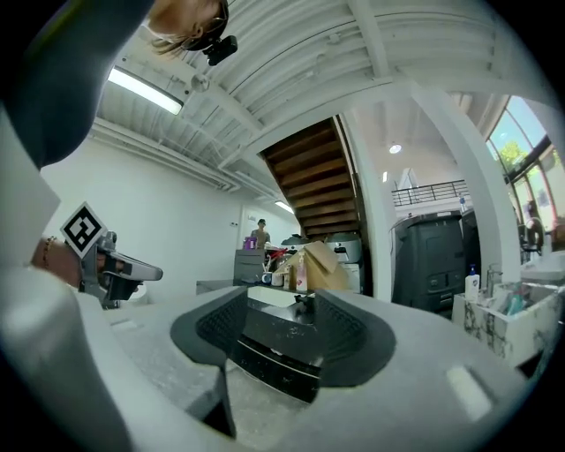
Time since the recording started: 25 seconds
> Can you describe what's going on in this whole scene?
This is a wide, distorted view of a bright white room with exposed ceiling beams and a wooden staircase seen from below. Bottles, a cardboard box and other items sit on a surface beyond the gripper, and a large dark container stands to the right. Part of a person is visible close by at the upper left, and someone else is in the background.
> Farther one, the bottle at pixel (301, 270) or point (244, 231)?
Point (244, 231) is the more distant one.
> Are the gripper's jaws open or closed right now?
Open
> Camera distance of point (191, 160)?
I'd estimate 1.90 meters.
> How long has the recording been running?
25 seconds
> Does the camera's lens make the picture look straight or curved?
Curved, like a fisheye view
